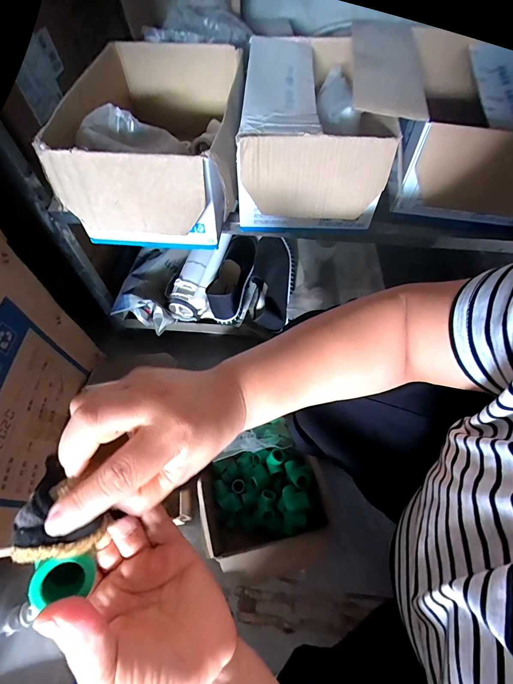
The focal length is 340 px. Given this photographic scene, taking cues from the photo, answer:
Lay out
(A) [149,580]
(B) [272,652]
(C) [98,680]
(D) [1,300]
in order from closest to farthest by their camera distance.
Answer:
(C) [98,680], (A) [149,580], (D) [1,300], (B) [272,652]

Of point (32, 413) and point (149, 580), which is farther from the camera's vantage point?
point (32, 413)

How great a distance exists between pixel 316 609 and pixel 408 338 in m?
0.59

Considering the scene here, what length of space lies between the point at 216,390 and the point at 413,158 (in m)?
0.55

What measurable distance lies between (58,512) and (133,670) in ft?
0.29

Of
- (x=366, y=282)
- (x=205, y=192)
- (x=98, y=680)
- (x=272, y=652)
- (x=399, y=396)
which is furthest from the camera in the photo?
(x=366, y=282)

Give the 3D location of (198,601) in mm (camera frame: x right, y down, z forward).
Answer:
(-37, 166, 215)

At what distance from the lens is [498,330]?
0.733 feet

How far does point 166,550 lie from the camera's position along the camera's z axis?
231 mm

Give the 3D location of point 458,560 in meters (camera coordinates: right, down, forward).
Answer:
(0.143, 0.154, 0.238)

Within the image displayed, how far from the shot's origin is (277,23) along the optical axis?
77.5cm

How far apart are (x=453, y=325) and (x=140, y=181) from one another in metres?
0.38

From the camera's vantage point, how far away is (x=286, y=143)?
1.339 feet

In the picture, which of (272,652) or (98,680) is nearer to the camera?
(98,680)

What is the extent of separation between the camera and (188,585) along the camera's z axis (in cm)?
22.0

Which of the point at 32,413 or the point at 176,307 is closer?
the point at 32,413

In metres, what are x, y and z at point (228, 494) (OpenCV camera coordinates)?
(-0.056, 0.305, 0.674)

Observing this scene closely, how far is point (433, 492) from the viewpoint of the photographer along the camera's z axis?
284mm

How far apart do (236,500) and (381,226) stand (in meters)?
0.57

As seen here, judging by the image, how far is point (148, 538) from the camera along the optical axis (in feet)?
0.77

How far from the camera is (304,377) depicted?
0.885 ft

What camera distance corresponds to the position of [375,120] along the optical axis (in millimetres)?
452

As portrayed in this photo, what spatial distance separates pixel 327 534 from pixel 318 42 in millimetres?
808
